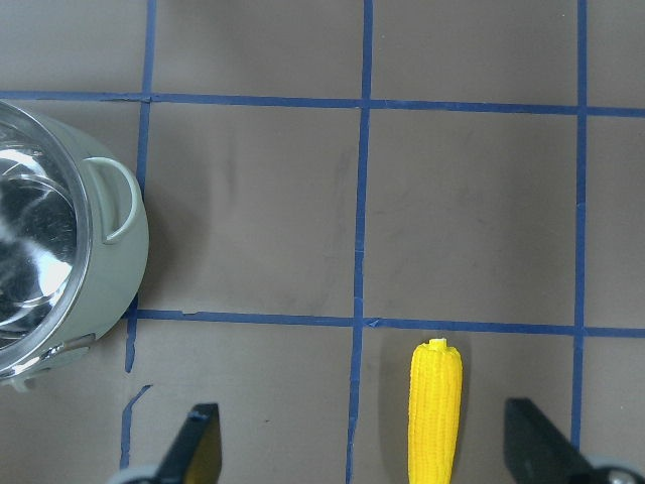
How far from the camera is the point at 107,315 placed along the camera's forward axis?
43.4cm

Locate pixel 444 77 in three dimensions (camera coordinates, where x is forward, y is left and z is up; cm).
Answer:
(50.7, -13.1, 18.1)

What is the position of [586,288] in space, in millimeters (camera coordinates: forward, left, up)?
(497, -279, -48)

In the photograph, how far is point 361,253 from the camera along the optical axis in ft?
1.652

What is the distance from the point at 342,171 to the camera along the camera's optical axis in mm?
506

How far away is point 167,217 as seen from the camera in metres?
0.508

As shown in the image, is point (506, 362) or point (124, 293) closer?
point (124, 293)

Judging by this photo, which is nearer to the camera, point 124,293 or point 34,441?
point 124,293

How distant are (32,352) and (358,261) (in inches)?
12.08

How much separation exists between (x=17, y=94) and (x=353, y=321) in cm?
44.6

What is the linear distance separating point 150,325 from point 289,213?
0.193 metres

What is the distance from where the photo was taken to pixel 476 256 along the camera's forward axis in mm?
501

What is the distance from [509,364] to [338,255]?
0.216m

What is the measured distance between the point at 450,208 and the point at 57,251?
1.325ft

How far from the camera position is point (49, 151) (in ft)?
1.238

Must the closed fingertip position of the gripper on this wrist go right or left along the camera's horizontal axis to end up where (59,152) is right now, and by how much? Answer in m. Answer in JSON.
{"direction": "left", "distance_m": 0.223}

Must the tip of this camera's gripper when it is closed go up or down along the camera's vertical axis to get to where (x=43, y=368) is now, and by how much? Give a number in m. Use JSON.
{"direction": "down", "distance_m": 0.050}

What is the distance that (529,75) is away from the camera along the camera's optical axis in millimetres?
505

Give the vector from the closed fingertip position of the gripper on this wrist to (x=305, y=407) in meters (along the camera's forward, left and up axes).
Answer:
(0.339, 0.032, -0.118)

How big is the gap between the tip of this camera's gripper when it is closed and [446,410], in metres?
0.329

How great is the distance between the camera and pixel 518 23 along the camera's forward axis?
0.507 m

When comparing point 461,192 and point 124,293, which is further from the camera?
point 461,192

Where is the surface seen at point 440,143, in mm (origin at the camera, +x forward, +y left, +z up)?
(505, -126, 108)

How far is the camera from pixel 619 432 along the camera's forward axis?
0.492 metres

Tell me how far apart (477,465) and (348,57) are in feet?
1.503
